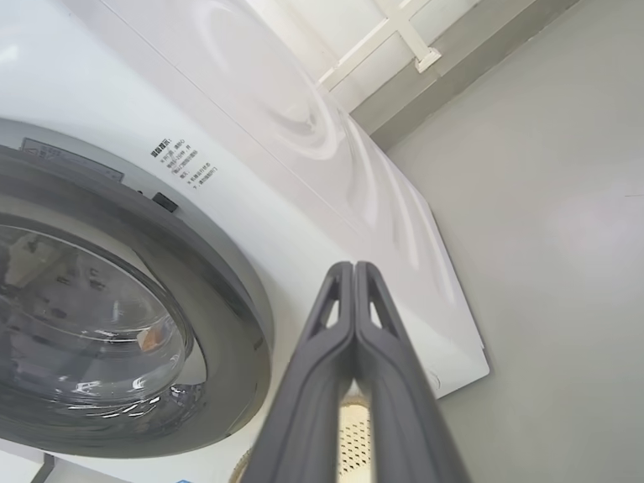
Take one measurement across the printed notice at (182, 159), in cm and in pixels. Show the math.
Physical span ~ 4.5 cm
Opposite edges: (162, 141), (206, 180)
Span in the image = sqrt((206 - 162)**2 + (180 - 141)**2) = 59 px
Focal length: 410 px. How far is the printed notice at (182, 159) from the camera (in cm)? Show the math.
Distance from the camera = focal length * physical span / span in the image = 410 * 4.5 / 59 = 31.3 cm
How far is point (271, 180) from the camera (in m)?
0.347
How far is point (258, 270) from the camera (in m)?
0.392
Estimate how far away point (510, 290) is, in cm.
59.7
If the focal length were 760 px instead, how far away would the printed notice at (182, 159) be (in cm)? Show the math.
Distance from the camera = focal length * physical span / span in the image = 760 * 4.5 / 59 = 58.0 cm
